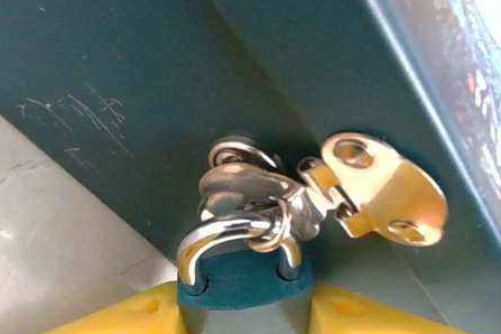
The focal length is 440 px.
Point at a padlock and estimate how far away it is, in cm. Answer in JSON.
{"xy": [246, 300], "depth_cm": 7.5}
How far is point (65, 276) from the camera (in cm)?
8.9
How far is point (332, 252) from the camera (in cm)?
7.9
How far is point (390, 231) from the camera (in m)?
0.063
